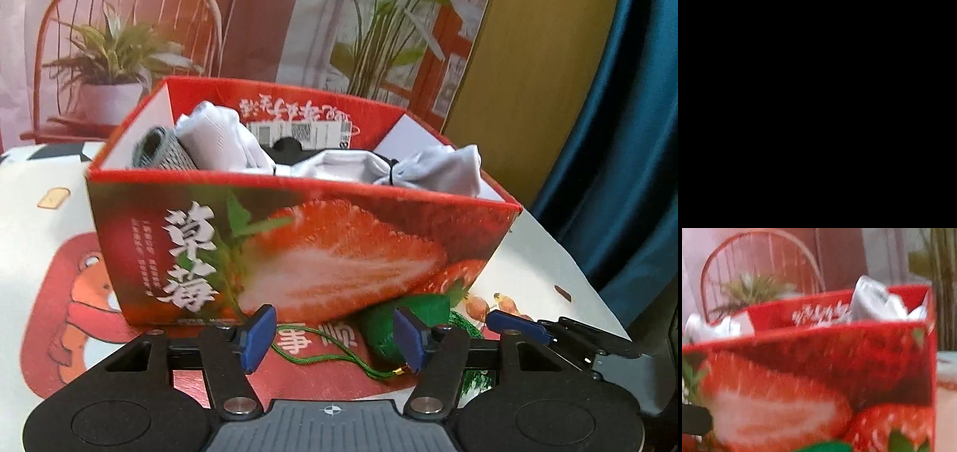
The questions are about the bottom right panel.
farther one between pixel x=707, y=383 and pixel x=714, y=255 ... pixel x=714, y=255
proximity winner pixel x=953, y=444 vs pixel x=684, y=385 ... pixel x=953, y=444
direct distance pixel x=714, y=255–pixel x=790, y=240 ... 258 millimeters
